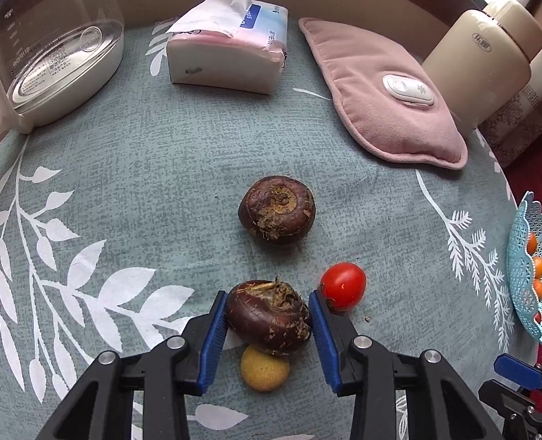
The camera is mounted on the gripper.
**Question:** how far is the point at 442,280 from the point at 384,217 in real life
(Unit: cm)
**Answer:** 7.8cm

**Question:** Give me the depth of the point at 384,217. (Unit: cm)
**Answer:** 16.2cm

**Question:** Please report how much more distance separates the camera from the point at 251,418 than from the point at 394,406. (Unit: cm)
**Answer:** 5.7cm

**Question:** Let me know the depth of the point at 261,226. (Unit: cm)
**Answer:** 12.2cm

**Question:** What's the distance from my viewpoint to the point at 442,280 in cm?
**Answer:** 15.8cm

